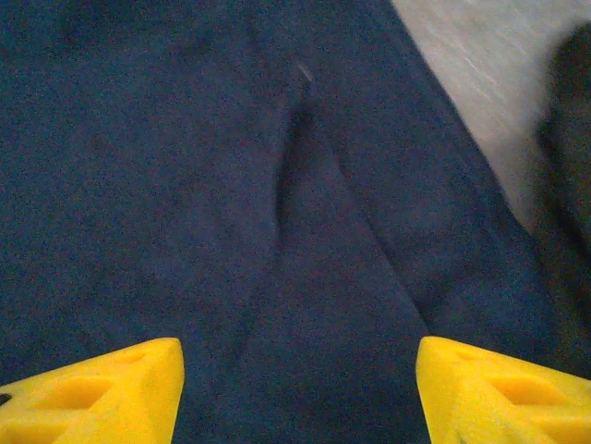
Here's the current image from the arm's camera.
camera-to-point (186, 346) distance	6.6 inches
line length point (158, 57) to point (288, 367)	6.2 inches
camera-to-point (158, 57) distance	6.8 inches
point (243, 363) → point (254, 407) length	0.8 inches
Euclidean point (274, 42)–point (14, 52)	5.1 inches
point (288, 367) camera range	6.4 inches
point (14, 52) range from camera	6.9 inches
point (254, 407) depth (from camera)	6.4 inches
